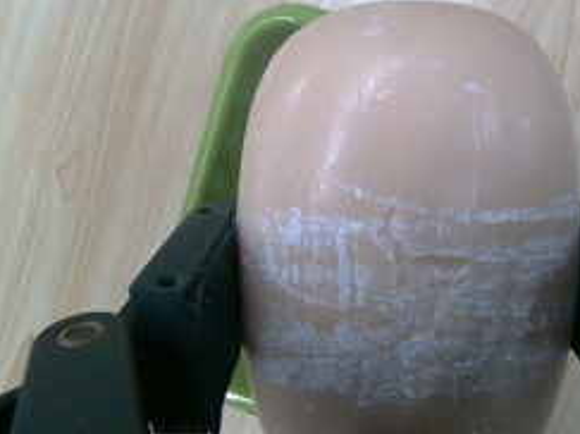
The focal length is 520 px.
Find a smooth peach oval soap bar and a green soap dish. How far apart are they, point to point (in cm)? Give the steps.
Smooth peach oval soap bar: at (409, 211), depth ≈ 7.1 cm
Green soap dish: at (261, 34), depth ≈ 14.4 cm
Difference across the image ≈ 6.1 cm
Depth difference = 14.4 − 7.1 = 7.3 cm
Total distance = √(difference across the image² + depth difference²) = √(6.1² + 7.3²) = 9.5 cm
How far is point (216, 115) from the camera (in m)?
0.147
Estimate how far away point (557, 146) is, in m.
0.078
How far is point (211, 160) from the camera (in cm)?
14.9
